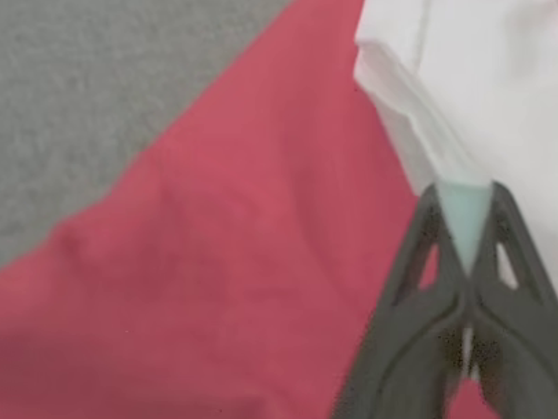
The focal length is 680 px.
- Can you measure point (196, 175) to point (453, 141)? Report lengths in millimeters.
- Around 52 millimeters
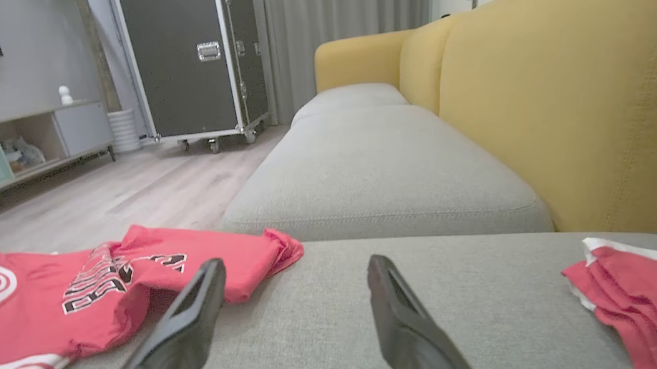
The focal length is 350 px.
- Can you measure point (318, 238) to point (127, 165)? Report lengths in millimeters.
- Around 2535 millimeters
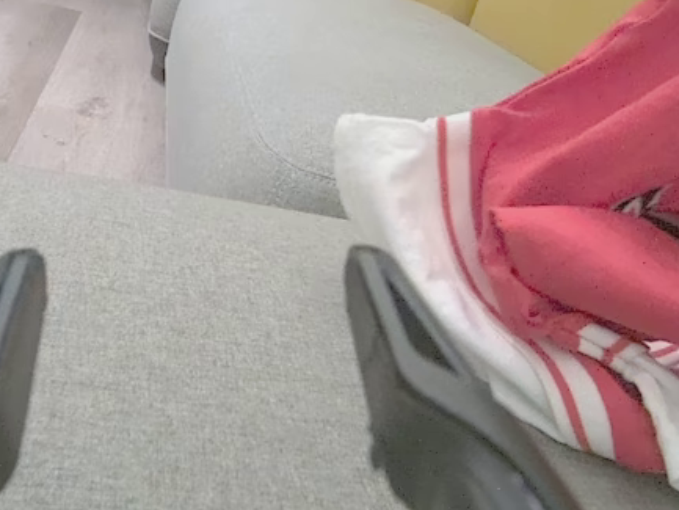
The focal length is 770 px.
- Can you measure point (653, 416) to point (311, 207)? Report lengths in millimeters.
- Around 401 millimeters
